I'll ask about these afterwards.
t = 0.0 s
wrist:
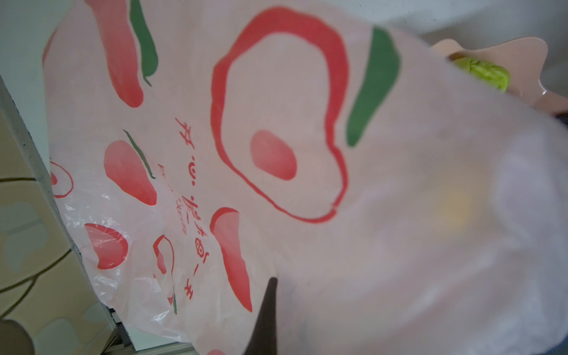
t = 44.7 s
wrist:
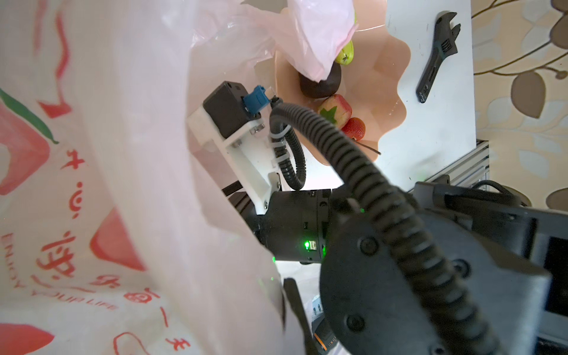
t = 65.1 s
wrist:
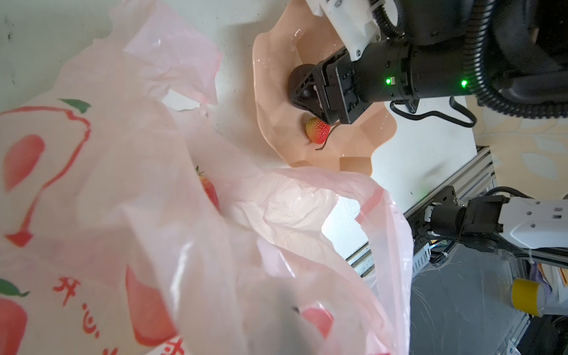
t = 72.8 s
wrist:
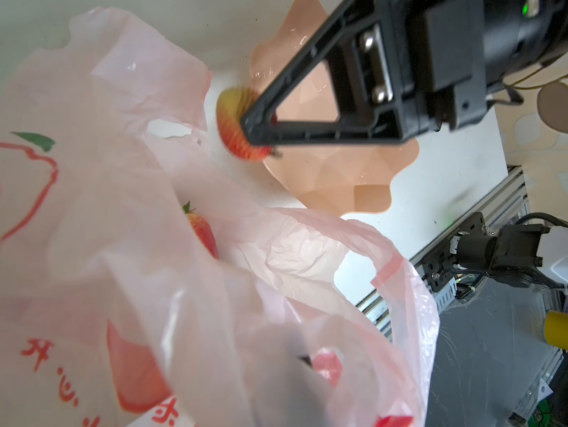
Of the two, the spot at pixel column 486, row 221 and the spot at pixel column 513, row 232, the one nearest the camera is the spot at pixel column 513, row 232.
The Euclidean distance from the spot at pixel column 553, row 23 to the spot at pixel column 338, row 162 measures 24.5 centimetres.
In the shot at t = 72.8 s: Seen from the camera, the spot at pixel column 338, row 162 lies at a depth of 35.2 centimetres.
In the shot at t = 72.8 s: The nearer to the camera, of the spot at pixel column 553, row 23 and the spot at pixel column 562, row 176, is the spot at pixel column 553, row 23.
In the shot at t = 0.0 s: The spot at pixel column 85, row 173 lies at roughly 16.7 centimetres from the camera.
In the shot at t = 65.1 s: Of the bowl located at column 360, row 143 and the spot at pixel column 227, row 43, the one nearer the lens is the spot at pixel column 227, row 43.
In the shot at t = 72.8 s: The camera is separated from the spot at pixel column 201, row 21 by 28.0 centimetres.
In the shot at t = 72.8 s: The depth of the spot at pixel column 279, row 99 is 13.6 centimetres.
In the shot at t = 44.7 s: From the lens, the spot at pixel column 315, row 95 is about 33.5 centimetres away.
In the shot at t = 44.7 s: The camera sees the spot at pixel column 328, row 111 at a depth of 33.7 centimetres.
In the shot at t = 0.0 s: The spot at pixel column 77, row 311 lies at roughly 35.4 centimetres from the camera.
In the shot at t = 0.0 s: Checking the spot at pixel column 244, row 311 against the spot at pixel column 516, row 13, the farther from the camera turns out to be the spot at pixel column 516, row 13.
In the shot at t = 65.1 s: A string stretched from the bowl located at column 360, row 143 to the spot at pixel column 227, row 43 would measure 25.3 centimetres.
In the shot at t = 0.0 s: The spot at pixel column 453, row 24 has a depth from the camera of 25.7 centimetres.
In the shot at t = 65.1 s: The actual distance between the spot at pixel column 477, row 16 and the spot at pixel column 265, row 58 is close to 24.7 centimetres.
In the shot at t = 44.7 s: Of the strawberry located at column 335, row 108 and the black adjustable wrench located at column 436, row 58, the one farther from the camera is the black adjustable wrench.
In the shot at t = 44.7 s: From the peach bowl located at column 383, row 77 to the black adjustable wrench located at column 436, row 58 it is 19.8 centimetres.
